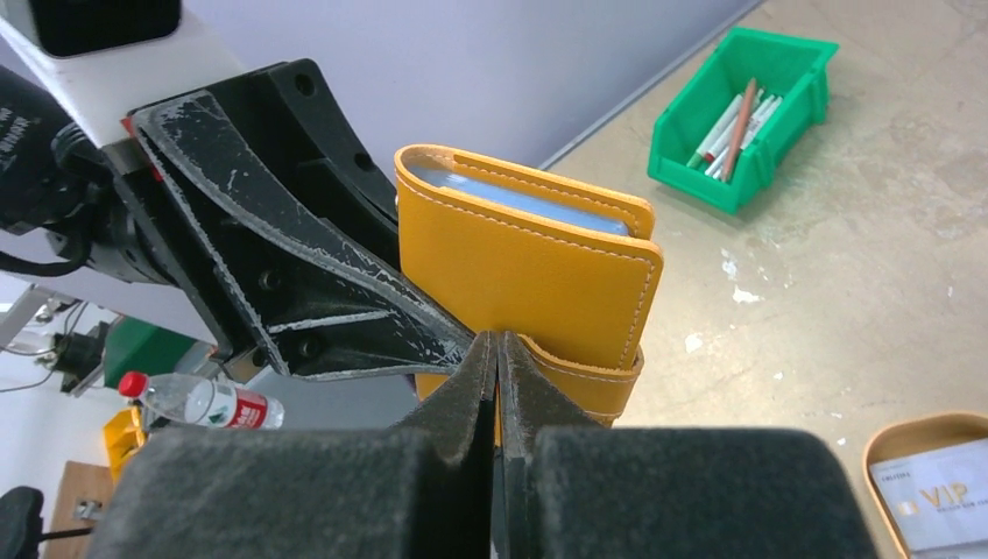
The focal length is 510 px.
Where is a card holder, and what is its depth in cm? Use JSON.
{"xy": [543, 278], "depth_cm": 13.0}
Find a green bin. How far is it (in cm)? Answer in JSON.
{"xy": [776, 58], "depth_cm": 53.9}
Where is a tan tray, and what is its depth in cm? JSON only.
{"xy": [927, 433], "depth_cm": 37.4}
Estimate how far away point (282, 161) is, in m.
0.175
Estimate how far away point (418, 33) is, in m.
0.599
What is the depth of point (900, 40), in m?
0.538
